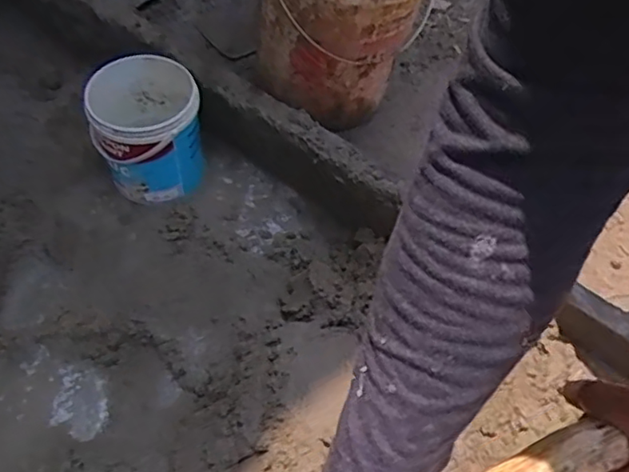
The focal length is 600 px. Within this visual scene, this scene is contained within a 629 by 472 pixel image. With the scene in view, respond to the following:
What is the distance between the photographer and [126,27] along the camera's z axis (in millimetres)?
1073

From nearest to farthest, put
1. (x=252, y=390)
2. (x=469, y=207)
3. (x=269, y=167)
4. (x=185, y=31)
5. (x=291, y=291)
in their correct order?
(x=469, y=207), (x=252, y=390), (x=291, y=291), (x=269, y=167), (x=185, y=31)

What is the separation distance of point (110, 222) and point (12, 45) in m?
0.52

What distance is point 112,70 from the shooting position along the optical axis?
3.162ft

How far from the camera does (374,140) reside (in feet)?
3.91

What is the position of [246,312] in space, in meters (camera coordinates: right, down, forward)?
(-0.109, 0.122, 0.956)

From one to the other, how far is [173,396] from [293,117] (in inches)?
19.07

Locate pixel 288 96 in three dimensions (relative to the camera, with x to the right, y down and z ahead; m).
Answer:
(-0.047, -0.248, 1.069)

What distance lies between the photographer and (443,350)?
31.8cm

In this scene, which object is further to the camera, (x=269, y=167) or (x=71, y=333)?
(x=269, y=167)

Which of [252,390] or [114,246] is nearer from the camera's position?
[252,390]

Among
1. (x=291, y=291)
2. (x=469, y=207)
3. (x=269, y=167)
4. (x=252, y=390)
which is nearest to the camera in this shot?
(x=469, y=207)

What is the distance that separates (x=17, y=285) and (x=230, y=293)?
33.8 centimetres

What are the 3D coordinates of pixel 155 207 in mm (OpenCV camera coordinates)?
(-280, -50, 1048)

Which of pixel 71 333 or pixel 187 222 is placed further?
pixel 187 222

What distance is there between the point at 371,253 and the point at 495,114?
27.94 inches

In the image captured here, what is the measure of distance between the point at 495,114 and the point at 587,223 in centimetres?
8.2

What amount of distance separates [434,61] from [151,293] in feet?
2.58

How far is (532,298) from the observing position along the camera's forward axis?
316 mm

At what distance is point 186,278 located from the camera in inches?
39.10

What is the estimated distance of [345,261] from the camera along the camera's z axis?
1.02 metres

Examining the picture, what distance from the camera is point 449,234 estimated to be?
0.30 m

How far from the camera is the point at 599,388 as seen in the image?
1.343 ft
